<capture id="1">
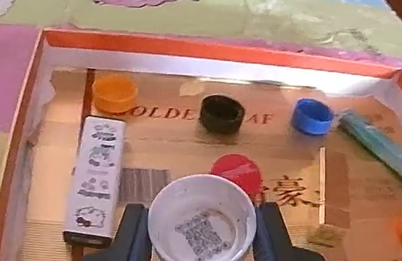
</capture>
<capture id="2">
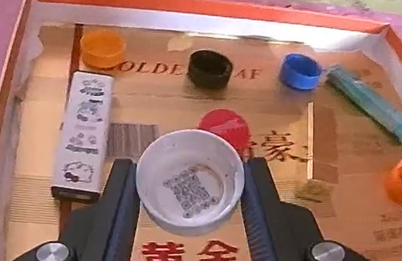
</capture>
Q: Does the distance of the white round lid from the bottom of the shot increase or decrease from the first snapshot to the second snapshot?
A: increase
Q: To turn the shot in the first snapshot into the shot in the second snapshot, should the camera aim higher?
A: no
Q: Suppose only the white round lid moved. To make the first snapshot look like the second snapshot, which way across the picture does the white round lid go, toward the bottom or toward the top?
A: toward the top
